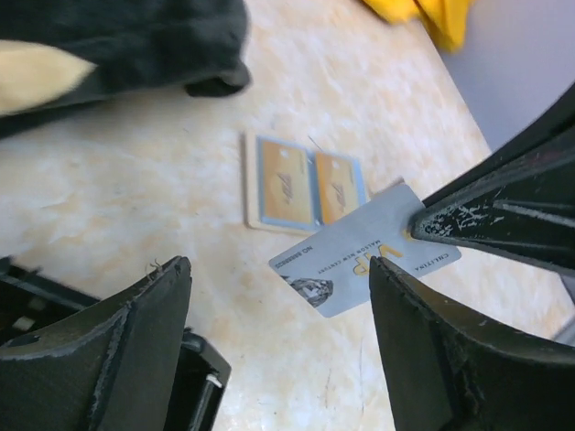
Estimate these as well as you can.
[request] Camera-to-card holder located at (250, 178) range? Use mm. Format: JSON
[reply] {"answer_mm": 384}
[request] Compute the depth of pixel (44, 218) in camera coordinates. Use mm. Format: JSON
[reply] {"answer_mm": 279}
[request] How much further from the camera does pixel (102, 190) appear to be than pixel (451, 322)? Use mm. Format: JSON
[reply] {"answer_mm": 219}
